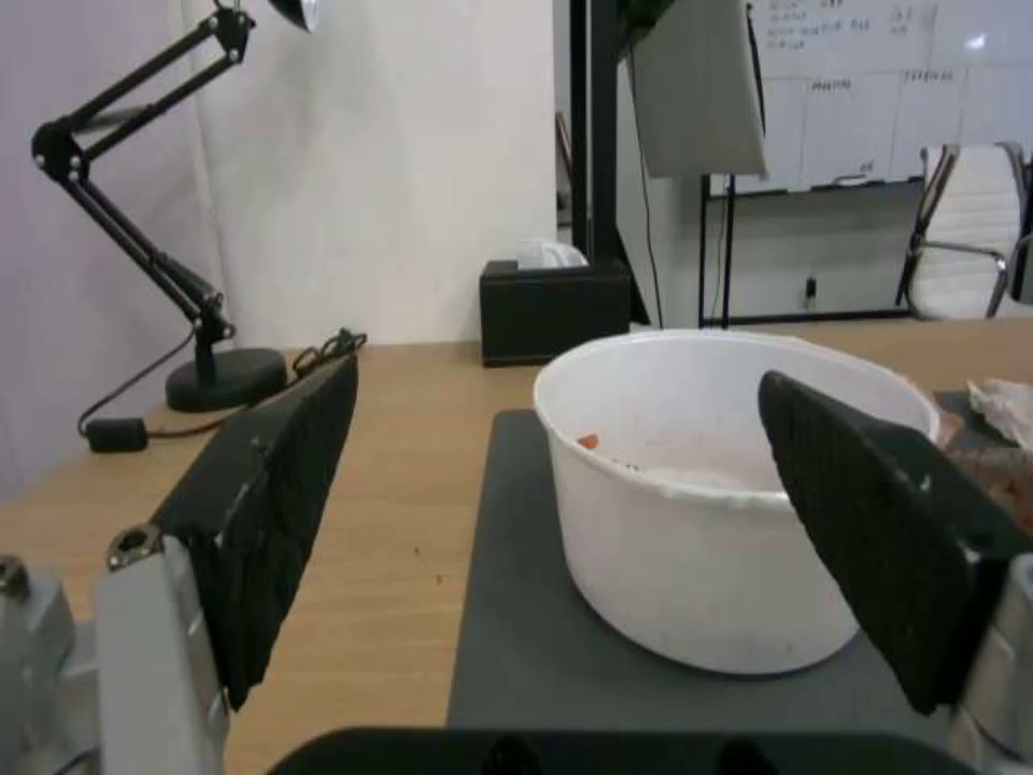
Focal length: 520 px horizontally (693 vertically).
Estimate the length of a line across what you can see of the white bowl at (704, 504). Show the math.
True span ~ 22.3 cm
Edge pixels: (655, 652), (761, 335)
Apparent span = sqrt((761 - 655)**2 + (652 - 335)**2) = 334 px
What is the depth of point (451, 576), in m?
0.36
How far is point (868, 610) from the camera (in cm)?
9.1
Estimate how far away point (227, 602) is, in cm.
7.6
